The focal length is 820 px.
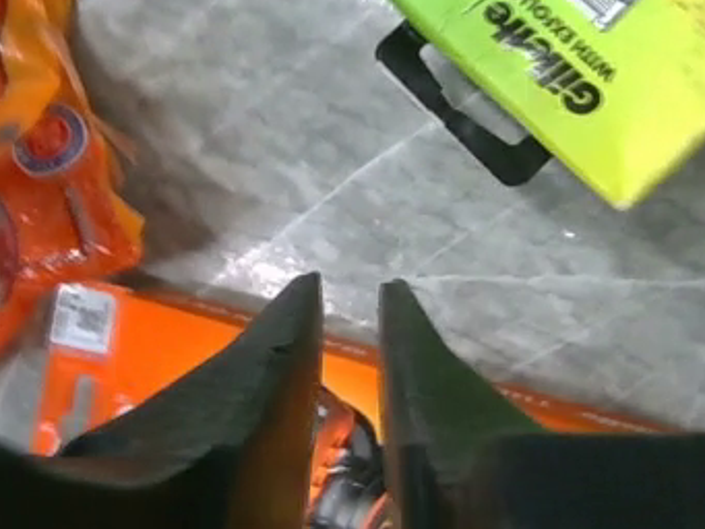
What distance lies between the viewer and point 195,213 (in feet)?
0.881

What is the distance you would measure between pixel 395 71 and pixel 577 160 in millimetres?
57

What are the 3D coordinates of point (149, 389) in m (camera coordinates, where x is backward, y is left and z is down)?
(-0.251, 0.061, 0.037)

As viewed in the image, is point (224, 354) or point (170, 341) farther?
point (170, 341)

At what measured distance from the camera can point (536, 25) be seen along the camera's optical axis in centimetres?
18.1

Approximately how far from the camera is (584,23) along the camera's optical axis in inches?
6.94

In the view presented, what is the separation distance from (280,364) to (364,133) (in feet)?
0.517

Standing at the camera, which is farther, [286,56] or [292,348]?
[286,56]

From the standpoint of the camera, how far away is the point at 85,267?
251 millimetres

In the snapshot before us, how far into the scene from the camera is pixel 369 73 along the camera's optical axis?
9.76 inches

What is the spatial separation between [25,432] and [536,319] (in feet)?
0.598

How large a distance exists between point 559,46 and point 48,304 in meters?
0.192

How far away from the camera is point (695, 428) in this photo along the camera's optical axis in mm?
227

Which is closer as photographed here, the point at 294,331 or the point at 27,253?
the point at 294,331

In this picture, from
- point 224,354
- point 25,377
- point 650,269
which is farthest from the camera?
point 25,377

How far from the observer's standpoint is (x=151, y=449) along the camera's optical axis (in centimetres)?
7.5

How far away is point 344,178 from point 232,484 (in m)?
0.191

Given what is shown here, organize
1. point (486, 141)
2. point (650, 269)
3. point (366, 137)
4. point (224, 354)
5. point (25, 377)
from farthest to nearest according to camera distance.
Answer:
point (25, 377) > point (366, 137) > point (650, 269) > point (486, 141) > point (224, 354)

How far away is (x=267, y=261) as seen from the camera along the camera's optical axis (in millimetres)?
262

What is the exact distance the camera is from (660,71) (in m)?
0.172

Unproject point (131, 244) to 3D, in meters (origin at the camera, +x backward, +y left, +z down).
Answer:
(-0.243, 0.066, -0.006)

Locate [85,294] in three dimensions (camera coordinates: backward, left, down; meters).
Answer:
(-0.262, 0.085, 0.009)

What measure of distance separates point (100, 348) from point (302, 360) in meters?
0.162
